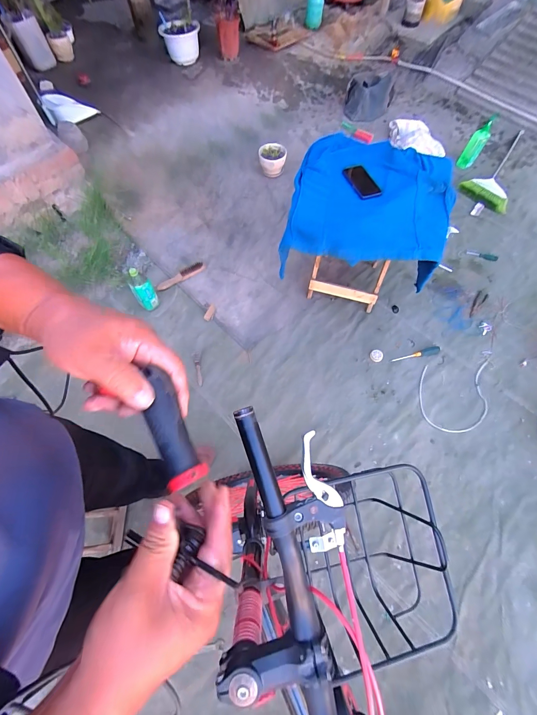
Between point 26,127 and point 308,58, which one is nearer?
point 26,127

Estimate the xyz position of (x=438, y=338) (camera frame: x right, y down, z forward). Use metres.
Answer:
(0.717, -0.079, 1.305)

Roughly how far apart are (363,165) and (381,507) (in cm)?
116.4

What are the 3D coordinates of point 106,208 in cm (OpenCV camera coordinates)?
(-90.0, -83.1, 172.1)

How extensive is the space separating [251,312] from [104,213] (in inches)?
41.93

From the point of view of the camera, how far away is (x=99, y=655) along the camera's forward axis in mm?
192

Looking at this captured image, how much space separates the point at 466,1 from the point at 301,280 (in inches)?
69.32

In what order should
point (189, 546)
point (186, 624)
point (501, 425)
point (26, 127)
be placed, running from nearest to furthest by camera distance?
point (186, 624) < point (189, 546) < point (501, 425) < point (26, 127)

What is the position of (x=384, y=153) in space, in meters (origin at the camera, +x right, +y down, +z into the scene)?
(0.406, -0.716, 1.085)

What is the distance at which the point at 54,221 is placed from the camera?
65.98 inches

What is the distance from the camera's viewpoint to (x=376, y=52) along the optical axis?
185.0 cm

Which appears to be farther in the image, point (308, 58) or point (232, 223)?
point (308, 58)

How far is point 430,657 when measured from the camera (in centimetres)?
87.0

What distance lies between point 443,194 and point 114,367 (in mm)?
1130

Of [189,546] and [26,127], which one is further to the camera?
[26,127]

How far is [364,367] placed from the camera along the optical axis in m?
1.282

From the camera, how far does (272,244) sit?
1.542 metres

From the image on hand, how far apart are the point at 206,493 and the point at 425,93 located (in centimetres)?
242.2

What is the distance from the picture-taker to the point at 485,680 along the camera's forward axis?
85.4 cm

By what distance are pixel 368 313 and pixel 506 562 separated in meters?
0.980

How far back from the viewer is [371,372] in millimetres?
1273

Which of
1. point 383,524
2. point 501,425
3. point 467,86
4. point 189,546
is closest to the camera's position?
point 189,546

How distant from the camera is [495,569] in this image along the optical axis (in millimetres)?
969
